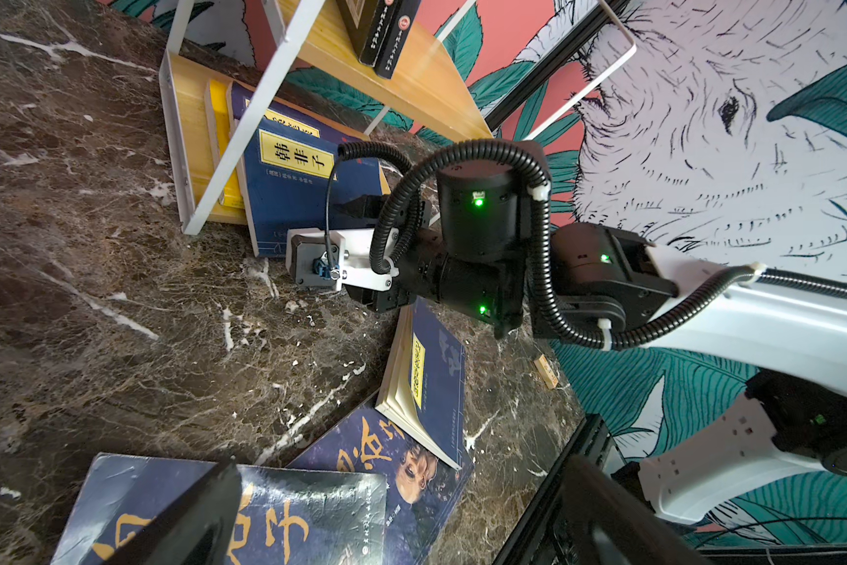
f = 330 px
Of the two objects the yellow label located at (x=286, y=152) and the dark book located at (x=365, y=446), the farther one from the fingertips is the yellow label.
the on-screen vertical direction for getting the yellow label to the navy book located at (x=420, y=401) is down
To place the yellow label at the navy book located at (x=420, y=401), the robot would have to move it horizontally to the right in the image.
